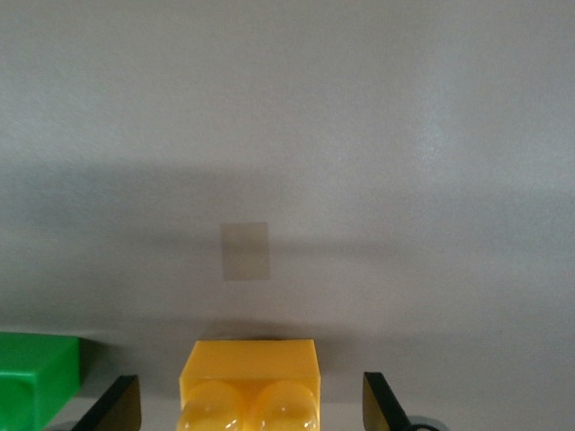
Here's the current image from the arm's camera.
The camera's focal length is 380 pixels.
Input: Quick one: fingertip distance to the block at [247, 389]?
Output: The fingertips are 0.008 m from the block at [247, 389].
